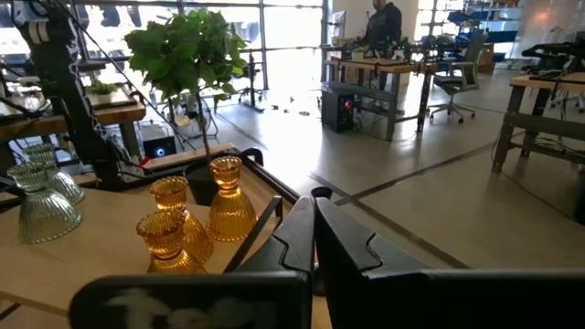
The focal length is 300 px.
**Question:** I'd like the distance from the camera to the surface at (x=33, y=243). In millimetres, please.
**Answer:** Roughly 366 millimetres

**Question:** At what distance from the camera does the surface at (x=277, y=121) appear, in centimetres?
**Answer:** Roughly 439.0 centimetres

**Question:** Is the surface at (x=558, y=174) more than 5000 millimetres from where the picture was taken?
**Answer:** Nope

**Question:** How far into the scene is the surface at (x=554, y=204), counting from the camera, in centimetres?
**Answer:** Roughly 224.2 centimetres

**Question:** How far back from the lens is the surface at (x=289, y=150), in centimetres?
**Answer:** Roughly 335.3 centimetres

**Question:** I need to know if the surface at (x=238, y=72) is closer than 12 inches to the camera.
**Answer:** Nope

